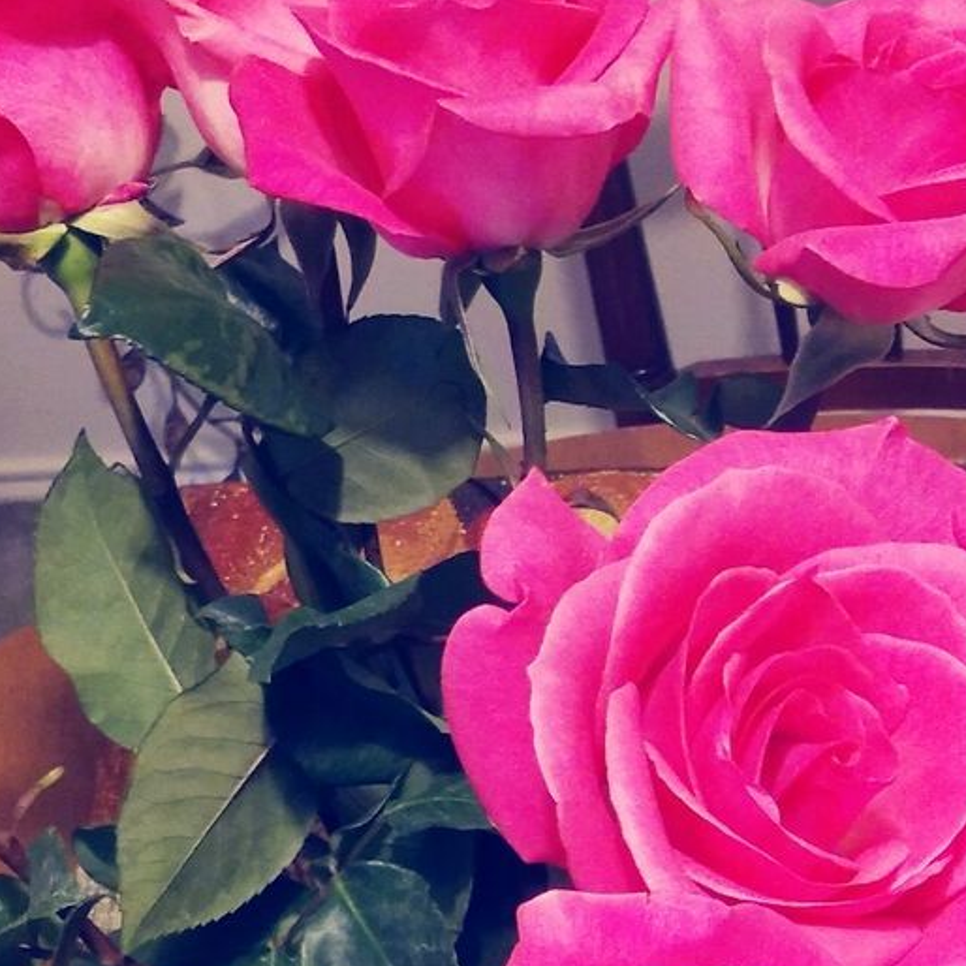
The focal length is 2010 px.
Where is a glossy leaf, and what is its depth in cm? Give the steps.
Location: (111, 600)
Edge pixels: (74, 444), (145, 732)
Size in pixels = sqrt((145 - 74)^2 + (732 - 444)^2) = 297 px
Physical size ≈ 5.6 cm
Distance = focal length * physical size / size in pixels = 2010 * 5.6 / 297 = 37.9 cm
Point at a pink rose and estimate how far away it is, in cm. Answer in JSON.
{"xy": [790, 713], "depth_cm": 28.8}
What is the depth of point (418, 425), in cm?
35.0
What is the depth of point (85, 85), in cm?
33.4
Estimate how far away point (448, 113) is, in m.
0.308
